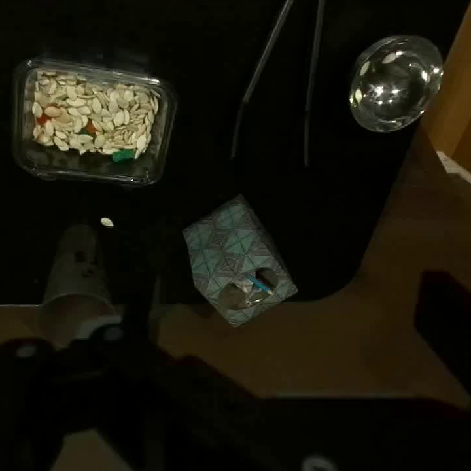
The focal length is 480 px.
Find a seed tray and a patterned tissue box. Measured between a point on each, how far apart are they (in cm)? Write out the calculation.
Seed tray: pixel (72, 169), depth ≈ 61.5 cm
Patterned tissue box: pixel (231, 251), depth ≈ 66.6 cm
Difference across the image ≈ 23.4 cm
Depth difference = 66.6 - 61.5 = 5.1 cm
Total distance = √(difference across the image² + depth difference²) = √(23.4² + 5.1²) = 23.9 cm
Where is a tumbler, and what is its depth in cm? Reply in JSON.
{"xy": [75, 271], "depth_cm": 61.0}
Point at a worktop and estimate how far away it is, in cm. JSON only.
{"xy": [2, 229], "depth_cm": 70.2}
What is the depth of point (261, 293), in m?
0.702
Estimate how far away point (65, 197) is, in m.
0.689
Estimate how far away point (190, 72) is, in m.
0.611
